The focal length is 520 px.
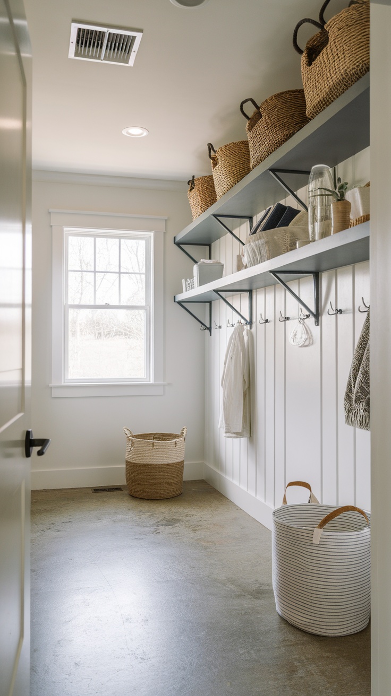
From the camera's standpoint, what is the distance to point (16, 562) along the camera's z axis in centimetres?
120

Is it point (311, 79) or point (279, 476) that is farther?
point (279, 476)

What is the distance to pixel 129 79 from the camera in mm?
2670

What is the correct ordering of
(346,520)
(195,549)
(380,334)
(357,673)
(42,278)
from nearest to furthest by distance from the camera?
(380,334) < (357,673) < (346,520) < (195,549) < (42,278)

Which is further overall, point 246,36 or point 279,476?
point 279,476

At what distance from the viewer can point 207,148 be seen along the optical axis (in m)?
3.57

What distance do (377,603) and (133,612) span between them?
161 centimetres

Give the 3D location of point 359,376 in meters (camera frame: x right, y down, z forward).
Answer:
(0.58, 0.10, 1.85)

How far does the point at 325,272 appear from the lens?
2.53 m

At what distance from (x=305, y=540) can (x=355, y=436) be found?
52 cm

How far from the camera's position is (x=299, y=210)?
2.79 meters

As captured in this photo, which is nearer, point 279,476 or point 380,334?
point 380,334

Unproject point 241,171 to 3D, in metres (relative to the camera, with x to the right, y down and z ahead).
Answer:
(0.26, -1.01, 3.01)

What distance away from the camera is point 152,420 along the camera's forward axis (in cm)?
442

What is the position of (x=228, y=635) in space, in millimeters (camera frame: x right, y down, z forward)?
(127, 1102, 2008)

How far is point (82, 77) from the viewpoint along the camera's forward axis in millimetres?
2660

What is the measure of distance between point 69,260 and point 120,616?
290 cm

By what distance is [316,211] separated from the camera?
2.18m

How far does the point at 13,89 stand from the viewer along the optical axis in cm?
112

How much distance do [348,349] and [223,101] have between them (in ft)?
5.17

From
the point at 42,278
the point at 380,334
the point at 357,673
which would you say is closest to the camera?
the point at 380,334

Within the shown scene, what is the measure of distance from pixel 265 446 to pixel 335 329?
1078mm

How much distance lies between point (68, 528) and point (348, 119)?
2.70m
